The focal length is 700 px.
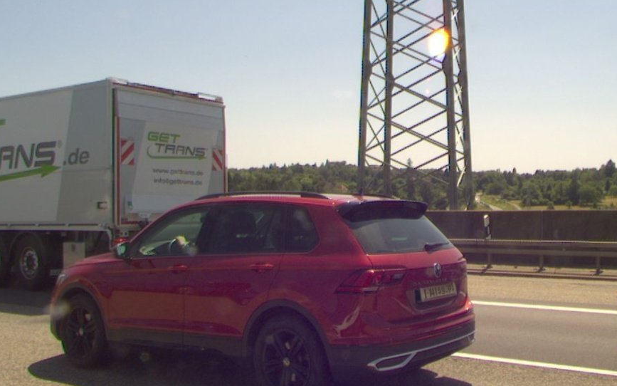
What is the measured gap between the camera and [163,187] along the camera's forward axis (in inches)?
525

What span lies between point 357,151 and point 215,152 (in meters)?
31.8

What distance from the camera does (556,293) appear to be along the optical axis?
1236 cm

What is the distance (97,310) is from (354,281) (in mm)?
3013

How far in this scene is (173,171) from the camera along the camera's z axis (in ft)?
44.5

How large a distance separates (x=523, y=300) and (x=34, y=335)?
734 cm

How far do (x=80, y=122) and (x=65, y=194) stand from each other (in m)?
1.29

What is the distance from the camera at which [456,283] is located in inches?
224

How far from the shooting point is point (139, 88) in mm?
13036

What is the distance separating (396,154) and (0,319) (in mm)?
42019

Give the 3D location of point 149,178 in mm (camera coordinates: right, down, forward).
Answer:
(-2801, -251, 13081)

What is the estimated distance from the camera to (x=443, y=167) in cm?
4948

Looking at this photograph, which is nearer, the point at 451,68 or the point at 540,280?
the point at 540,280

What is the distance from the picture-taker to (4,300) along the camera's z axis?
12.7m

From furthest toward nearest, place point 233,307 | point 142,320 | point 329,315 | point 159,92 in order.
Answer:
point 159,92 > point 142,320 > point 233,307 > point 329,315

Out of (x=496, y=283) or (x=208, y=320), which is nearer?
(x=208, y=320)

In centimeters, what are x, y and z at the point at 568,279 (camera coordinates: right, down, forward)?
(554, 177, 1428)

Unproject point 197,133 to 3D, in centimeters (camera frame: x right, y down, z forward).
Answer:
(-209, -110, 1397)

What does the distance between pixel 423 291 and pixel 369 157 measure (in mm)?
40196

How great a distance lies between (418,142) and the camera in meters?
50.2

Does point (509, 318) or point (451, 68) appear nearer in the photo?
point (509, 318)

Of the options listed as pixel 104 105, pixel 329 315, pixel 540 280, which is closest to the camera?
pixel 329 315

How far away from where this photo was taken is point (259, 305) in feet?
18.2
